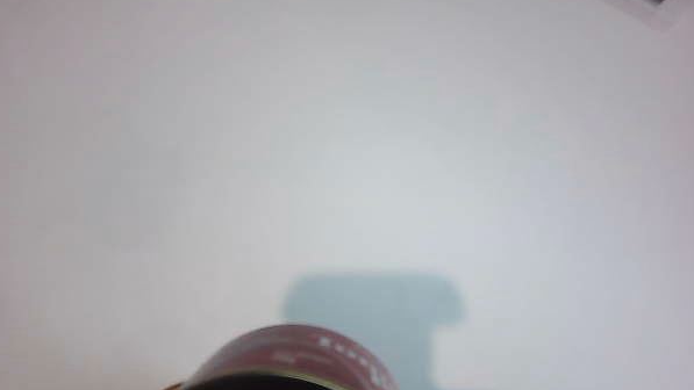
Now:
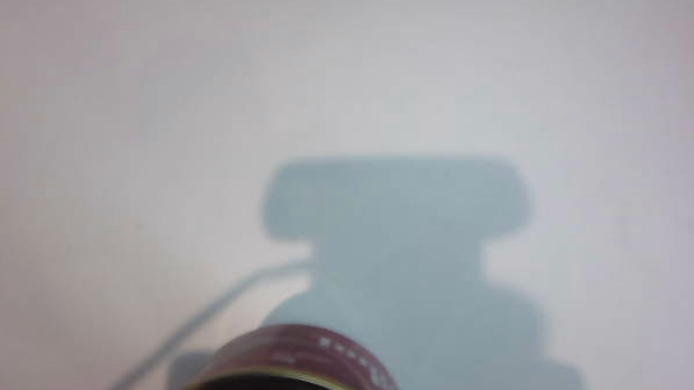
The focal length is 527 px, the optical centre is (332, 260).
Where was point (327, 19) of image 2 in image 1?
[211, 193]
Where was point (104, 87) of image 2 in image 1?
[66, 247]
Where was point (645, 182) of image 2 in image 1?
[409, 274]
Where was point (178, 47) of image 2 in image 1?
[116, 217]
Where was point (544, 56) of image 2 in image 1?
[343, 205]
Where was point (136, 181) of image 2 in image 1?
[89, 306]
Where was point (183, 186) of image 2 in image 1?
[121, 305]
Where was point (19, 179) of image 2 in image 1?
[7, 312]
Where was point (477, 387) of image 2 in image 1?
out of view
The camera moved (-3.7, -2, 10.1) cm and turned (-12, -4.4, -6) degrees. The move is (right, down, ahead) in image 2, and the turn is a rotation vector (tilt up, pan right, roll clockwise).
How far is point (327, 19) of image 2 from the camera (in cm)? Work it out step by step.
Same point in image 1: (211, 193)
Lens distortion: small
With the camera's turn undone = (211, 193) rotated by (12, 4.4, 6) degrees = (262, 67)
Disparity in x = 262 - 327 = -65 px
Pixels from centre = 262 - 332 = -70 px
Depth = (focal length · move right - pixels from centre · move ahead) / disparity = (527 · (-3.7) - (-70) · 10.1) / (-65) = (-1949.9 - (-707)) / (-65) = -1242.9 / (-65) = 19.1 cm
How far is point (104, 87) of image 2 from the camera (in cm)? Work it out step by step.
Same point in image 1: (66, 247)
Lens distortion: small
With the camera's turn undone = (66, 247) rotated by (12, 4.4, 6) degrees = (116, 111)
Disparity in y = 111 - 87 = 24 px
Pixels from centre = 111 - 260 = -149 px
Depth = (focal length · move down - pixels from centre · move ahead) / disparity = (527 · (-2) - (-149) · 10.1) / 24 = (-1054 - (-1504.9)) / 24 = 450.9 / 24 = 18.8 cm
